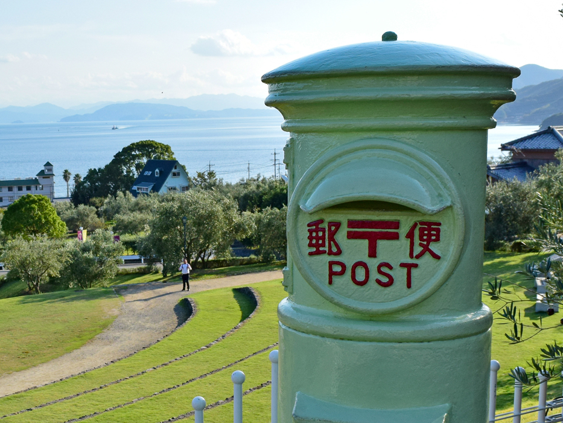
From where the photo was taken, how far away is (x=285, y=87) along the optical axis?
223 centimetres

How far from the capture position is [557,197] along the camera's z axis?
7.19 meters

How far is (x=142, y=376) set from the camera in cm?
1127

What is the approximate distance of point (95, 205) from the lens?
5844 centimetres

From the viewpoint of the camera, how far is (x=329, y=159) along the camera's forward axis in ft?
7.22

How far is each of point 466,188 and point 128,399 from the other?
27.5 feet

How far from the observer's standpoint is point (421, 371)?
2.22 m

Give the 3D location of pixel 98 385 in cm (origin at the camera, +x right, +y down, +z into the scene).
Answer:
(-304, 290, 1105)

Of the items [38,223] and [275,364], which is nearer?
[275,364]

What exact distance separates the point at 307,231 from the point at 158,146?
2588 inches

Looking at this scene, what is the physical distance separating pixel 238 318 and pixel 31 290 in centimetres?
1175

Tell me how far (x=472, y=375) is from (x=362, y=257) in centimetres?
52

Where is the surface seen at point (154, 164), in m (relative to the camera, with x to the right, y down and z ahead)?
(-11.84, -4.38, 63.03)

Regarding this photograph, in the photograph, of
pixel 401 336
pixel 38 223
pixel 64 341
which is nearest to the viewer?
pixel 401 336

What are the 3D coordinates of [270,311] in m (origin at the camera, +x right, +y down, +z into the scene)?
(-0.29, 2.42, 16.81)

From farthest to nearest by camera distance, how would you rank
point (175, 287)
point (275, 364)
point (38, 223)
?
point (38, 223), point (175, 287), point (275, 364)

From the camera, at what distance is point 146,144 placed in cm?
6560

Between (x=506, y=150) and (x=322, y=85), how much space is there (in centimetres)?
3910

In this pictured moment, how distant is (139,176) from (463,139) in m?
62.5

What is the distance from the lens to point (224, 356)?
12.2 metres

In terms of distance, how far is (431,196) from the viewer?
2169 millimetres

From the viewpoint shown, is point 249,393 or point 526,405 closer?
point 526,405

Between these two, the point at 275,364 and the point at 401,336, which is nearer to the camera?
the point at 401,336
